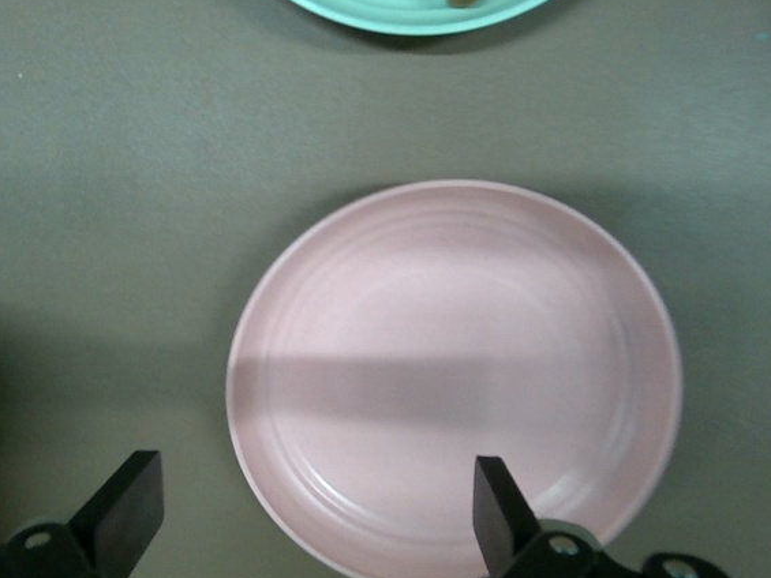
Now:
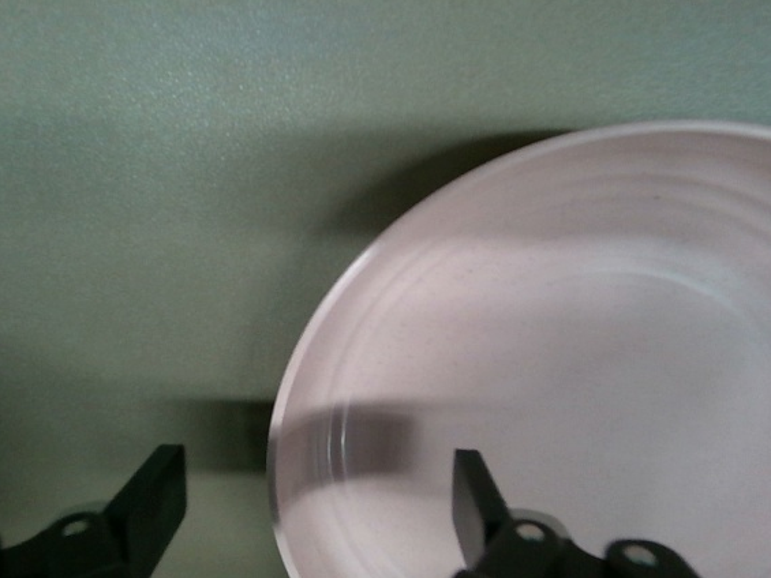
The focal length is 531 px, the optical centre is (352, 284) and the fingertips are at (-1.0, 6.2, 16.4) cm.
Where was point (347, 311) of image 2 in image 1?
[277, 293]
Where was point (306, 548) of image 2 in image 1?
[253, 453]
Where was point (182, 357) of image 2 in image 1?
[175, 327]
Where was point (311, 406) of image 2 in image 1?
[255, 358]
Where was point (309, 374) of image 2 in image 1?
[252, 336]
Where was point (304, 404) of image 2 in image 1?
[250, 356]
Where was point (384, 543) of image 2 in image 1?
[308, 456]
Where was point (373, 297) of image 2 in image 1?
[295, 286]
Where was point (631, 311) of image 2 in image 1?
[462, 297]
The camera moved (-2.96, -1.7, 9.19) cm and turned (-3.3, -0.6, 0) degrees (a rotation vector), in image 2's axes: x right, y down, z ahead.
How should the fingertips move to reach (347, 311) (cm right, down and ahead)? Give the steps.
In image 1: (277, 293)
Lens distortion: small
With the camera's turn undone = (277, 293) rotated by (3.3, 0.6, 0) degrees = (283, 262)
Shift in x = 283 - 347 = -64 px
Pixels from centre = 283 - 352 = -69 px
Depth = (focal length * move right - pixels from centre * move ahead) / shift = (531 * (-2.96) - (-69) * 9.19) / (-64) = (-1571.76 - (-634.11)) / (-64) = -937.65 / (-64) = 14.7 cm
Right of the camera = (x - centre x) * depth / focal length = (347 - 352) * 14.7 / 531 = -0.1 cm
Down from the camera = (y - centre y) * depth / focal length = (311 - 284) * 14.7 / 531 = 0.7 cm
Offset = (right, down, depth) - fingertips = (-0.1, 0.7, 14.7) - (-1.0, 6.2, 16.4) = (0.9, -5.5, -1.7) cm
Between the fingers? no
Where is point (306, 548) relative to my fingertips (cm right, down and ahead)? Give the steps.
In image 1: (253, 453)
Lens distortion: small
With the camera's turn undone = (253, 453) rotated by (3.3, 0.6, 0) degrees = (260, 420)
Shift in y = 420 - 548 = -128 px
Pixels from centre = 420 - 284 = 136 px
Depth = (focal length * move down - pixels from centre * move ahead) / shift = (531 * (-1.7) - 136 * 9.19) / (-128) = (-902.7 - 1249.84) / (-128) = -2152.54 / (-128) = 16.8 cm
Right of the camera ≈ -1.5 cm
Down from the camera ≈ 8.5 cm
Offset = (right, down, depth) - fingertips = (-1.5, 8.5, 16.8) - (-1.0, 6.2, 16.4) = (-0.5, 2.3, 0.4) cm
Between the fingers? no
